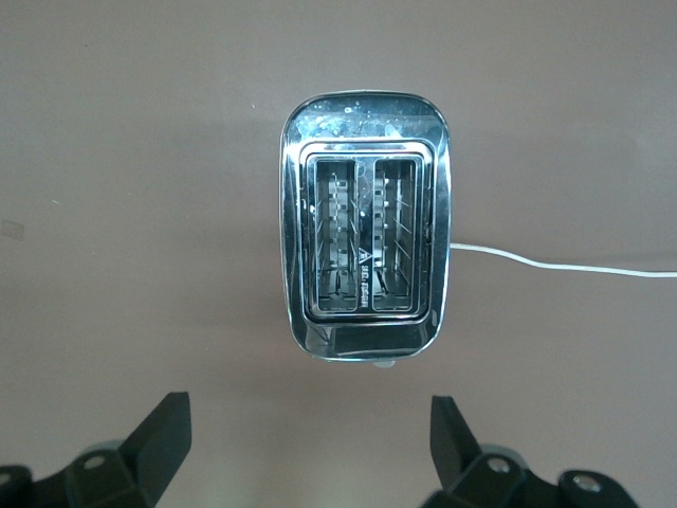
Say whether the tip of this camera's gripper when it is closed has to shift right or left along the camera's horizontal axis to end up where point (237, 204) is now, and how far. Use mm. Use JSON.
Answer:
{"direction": "left", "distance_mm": 127}

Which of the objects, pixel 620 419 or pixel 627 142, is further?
pixel 620 419

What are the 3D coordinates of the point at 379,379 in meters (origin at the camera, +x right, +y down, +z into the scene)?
(0.055, 0.181, 0.597)

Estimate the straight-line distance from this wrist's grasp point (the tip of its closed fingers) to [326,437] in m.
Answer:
0.500

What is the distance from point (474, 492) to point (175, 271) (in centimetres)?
53.4

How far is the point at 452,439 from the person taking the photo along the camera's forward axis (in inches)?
4.72

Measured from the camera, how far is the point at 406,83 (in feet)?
1.697

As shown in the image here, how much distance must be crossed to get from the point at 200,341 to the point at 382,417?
0.289m

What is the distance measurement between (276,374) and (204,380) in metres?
0.105

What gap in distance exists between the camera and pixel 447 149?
0.357m

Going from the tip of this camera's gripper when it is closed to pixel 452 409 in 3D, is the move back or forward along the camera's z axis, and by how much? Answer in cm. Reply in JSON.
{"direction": "back", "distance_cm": 2.7}

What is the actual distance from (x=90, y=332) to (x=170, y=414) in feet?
1.763

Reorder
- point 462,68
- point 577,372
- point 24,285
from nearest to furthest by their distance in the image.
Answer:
point 462,68 → point 24,285 → point 577,372

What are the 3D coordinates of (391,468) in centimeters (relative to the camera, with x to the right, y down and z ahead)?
(7.8, 32.8, 62.8)

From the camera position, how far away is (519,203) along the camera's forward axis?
0.549m

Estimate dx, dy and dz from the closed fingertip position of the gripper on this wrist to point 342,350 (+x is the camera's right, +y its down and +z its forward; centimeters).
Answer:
(1.2, 3.1, 22.8)

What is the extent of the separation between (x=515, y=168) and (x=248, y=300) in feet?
1.322

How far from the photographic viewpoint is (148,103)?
1.697ft

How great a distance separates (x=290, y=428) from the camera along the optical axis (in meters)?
0.611

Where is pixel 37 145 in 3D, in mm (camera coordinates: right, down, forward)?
(-394, -143, 525)

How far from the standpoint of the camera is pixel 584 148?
536 mm

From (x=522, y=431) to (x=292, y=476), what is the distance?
1.176ft

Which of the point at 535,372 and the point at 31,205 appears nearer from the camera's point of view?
the point at 31,205

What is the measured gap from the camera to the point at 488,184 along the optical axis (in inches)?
21.42

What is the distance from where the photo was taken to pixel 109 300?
0.567 metres

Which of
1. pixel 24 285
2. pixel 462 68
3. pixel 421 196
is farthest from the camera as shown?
pixel 24 285

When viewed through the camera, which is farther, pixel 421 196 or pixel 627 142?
pixel 627 142
